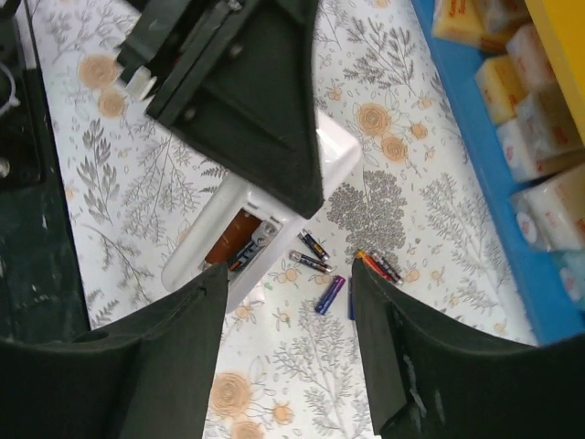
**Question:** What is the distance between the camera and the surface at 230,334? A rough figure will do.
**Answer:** 14 inches

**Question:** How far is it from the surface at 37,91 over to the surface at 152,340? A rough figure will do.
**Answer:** 16 inches

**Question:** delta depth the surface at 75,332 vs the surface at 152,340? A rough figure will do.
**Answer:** 10 inches

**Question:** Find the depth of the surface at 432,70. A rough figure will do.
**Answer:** 17 inches

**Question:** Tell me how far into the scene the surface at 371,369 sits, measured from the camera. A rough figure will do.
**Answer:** 4 inches

